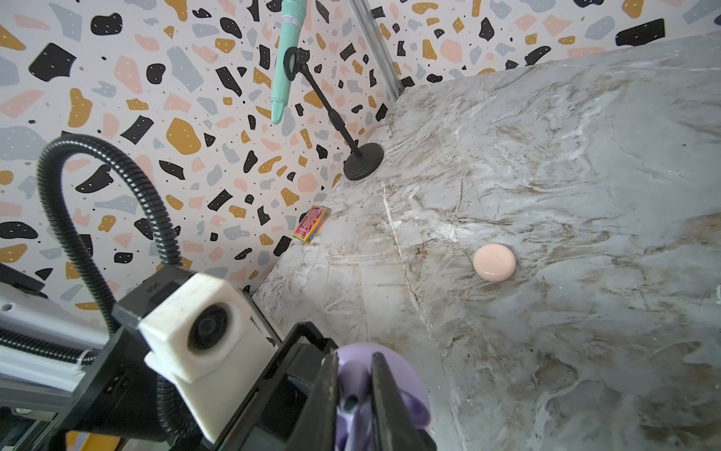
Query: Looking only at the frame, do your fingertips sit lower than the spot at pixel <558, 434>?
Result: No
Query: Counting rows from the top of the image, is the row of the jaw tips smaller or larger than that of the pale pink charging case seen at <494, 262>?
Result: Larger
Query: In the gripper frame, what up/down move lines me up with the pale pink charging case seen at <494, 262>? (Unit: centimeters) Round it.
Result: 10 centimetres down
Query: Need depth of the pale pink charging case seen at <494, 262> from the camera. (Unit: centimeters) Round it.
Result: About 33 centimetres
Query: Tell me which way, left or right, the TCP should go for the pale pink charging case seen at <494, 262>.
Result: Right
